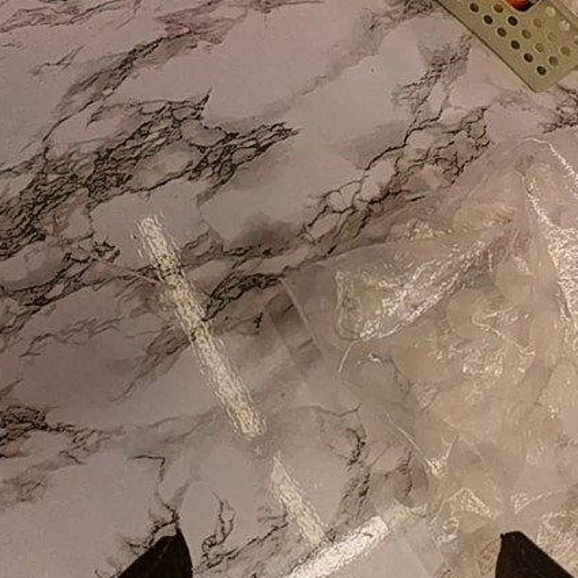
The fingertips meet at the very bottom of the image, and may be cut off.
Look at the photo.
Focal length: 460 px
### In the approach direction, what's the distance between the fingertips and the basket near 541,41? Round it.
29 centimeters

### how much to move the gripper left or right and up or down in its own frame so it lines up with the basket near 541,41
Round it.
right: 16 centimeters, up: 17 centimeters

